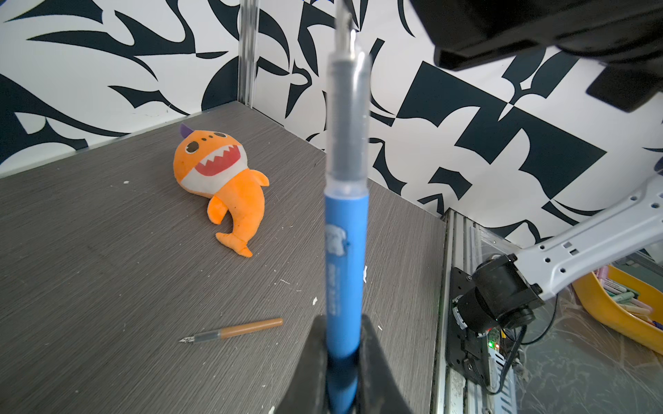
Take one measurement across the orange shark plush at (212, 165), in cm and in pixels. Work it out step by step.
True size ≈ 22.5 cm
Opposite edges: (184, 125), (257, 229)
Size in pixels = √((257 − 184)² + (229 − 125)²) = 127 px
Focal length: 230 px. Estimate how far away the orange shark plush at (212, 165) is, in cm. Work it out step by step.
Distance = focal length × true size / size in pixels = 230 × 22.5 / 127 = 40.7 cm
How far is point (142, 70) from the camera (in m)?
0.49
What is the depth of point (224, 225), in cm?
41.3
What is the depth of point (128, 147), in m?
0.46
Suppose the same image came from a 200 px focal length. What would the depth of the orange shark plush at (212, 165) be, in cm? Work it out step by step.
Distance = focal length × true size / size in pixels = 200 × 22.5 / 127 = 35.4 cm
